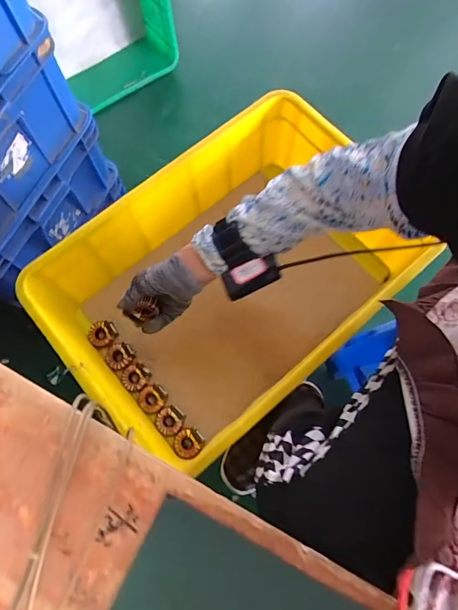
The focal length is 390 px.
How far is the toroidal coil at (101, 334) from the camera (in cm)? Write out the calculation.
Opposite edges: (89, 342), (115, 326)
Physical size ≈ 5.9 cm
Size in pixels = √((115 − 89)² + (342 − 326)²) = 31 px
Distance = focal length × physical size ÷ size in pixels = 390 × 5.9 ÷ 31 = 74.2 cm
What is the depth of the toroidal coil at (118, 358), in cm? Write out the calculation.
Opposite edges: (107, 365), (130, 348)
Physical size ≈ 5.6 cm
Size in pixels = √((130 − 107)² + (365 − 348)²) = 29 px
Distance = focal length × physical size ÷ size in pixels = 390 × 5.6 ÷ 29 = 75.3 cm
